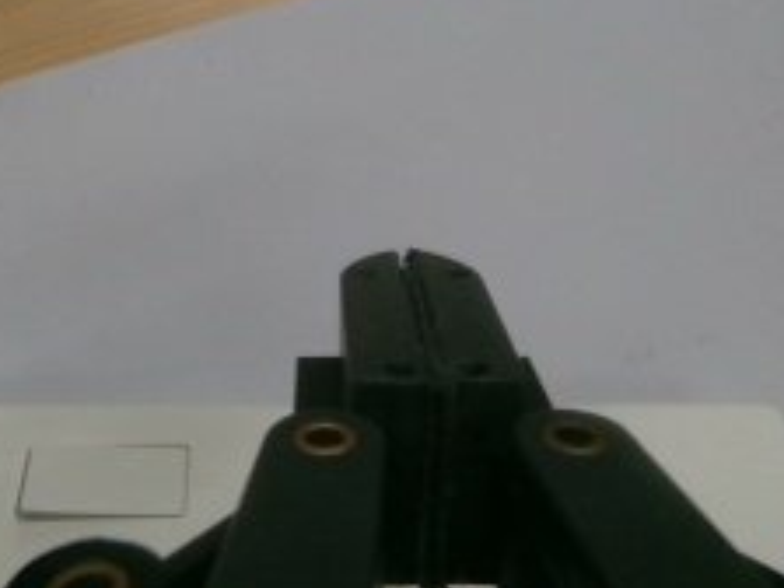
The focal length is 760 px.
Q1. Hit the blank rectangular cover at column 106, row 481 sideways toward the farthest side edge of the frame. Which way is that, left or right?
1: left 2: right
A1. 2

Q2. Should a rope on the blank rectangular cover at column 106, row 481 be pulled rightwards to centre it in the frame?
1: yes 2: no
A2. 1

